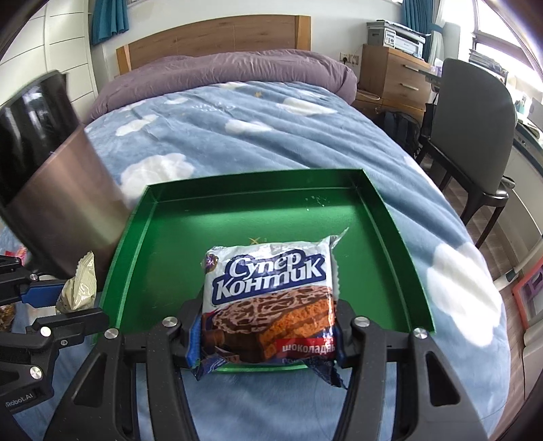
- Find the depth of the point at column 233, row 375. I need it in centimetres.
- 13.5 centimetres
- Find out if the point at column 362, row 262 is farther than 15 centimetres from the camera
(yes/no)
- Yes
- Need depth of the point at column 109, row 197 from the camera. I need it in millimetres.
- 180 millimetres
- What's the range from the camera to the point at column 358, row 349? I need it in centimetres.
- 6.4 centimetres
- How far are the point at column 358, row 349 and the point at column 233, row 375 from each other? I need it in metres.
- 0.118 metres
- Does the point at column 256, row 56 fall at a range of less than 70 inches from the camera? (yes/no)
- Yes
